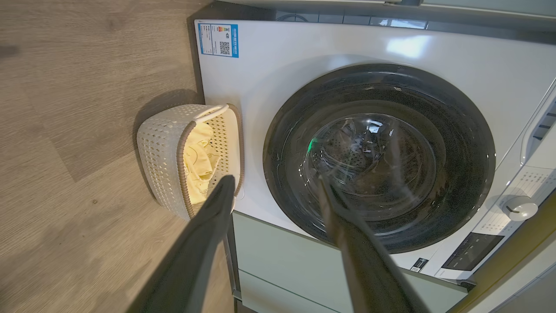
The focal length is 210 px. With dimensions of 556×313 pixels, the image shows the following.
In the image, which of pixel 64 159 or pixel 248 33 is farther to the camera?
pixel 248 33

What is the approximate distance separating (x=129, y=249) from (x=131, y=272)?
0.229 feet

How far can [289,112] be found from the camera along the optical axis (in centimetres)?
46.9

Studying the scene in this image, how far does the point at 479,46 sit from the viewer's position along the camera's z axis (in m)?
0.320

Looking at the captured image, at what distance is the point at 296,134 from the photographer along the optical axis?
502 mm

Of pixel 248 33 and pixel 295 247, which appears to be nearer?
pixel 248 33

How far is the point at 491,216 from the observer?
0.442 meters

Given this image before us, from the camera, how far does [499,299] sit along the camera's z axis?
52.8cm

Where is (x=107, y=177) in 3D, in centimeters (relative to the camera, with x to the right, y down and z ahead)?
(-33.3, 4.8, 40.8)

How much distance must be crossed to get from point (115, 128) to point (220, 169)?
30.4 centimetres

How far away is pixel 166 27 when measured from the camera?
1.520ft

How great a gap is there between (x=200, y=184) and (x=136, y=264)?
243 millimetres

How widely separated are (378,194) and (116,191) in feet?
1.967

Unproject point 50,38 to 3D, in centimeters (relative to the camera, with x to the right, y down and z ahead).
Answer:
(-33.3, -16.8, 28.8)

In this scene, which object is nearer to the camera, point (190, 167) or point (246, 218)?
point (190, 167)

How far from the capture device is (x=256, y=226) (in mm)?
786

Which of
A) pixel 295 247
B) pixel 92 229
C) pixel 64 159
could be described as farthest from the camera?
pixel 295 247

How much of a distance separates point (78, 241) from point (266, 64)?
50.9 cm

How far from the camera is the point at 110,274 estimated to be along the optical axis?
452mm

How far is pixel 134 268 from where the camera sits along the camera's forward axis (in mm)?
511

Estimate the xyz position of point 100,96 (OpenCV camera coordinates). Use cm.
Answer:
(-31.6, -10.1, 36.9)

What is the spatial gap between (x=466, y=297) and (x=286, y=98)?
0.779 m

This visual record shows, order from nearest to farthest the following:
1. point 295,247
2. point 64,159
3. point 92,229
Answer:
1. point 64,159
2. point 92,229
3. point 295,247
